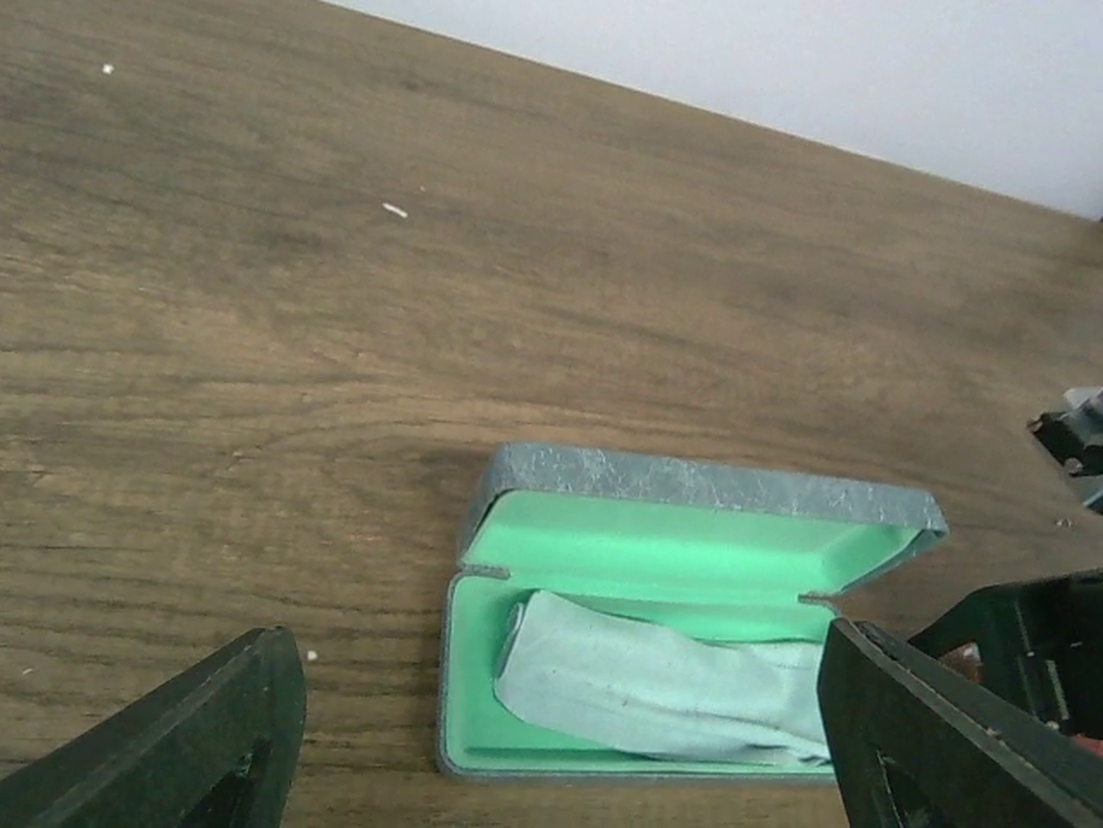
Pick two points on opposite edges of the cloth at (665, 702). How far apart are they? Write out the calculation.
Real size ≈ 4.2 cm
Opposite edges: (655, 756), (678, 634)
Size in the image = √((678 − 655)² + (756 − 634)²) = 124 px
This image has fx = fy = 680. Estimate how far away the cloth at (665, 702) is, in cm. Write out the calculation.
Depth = focal length × real size / size in the image = 680 × 4.2 / 124 = 23.0 cm
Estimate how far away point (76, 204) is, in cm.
31.1
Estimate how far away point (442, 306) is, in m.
0.341
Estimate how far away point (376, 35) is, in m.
0.495
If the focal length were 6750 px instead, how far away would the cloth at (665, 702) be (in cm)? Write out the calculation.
Depth = focal length × real size / size in the image = 6750 × 4.2 / 124 = 228.6 cm
